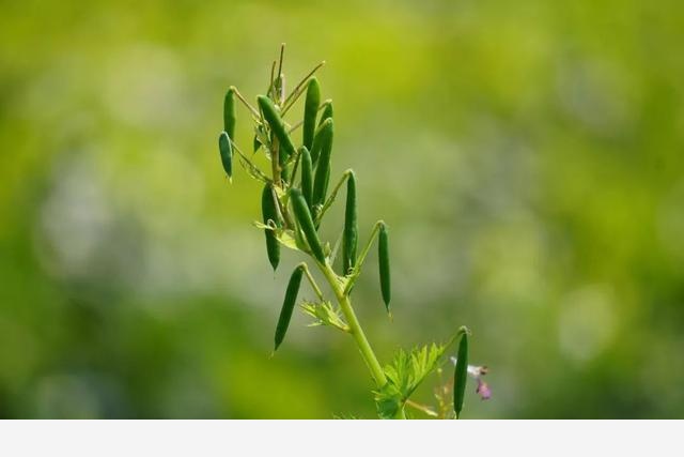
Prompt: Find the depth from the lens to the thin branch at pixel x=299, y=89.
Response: 35.8 centimeters

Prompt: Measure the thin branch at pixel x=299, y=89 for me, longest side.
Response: 1.3 centimeters

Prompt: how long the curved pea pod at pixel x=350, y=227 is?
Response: 2.0 centimeters

